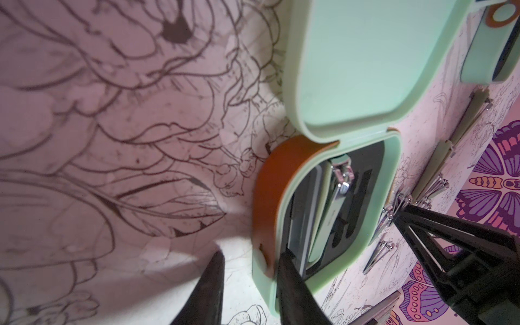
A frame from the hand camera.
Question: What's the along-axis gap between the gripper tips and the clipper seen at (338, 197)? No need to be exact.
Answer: 2cm along the approach axis.

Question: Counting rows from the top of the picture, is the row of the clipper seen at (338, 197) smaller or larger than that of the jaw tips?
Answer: The row number is smaller for the clipper seen at (338, 197).

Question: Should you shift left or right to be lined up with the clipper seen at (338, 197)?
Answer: For the clipper seen at (338, 197), it's right.

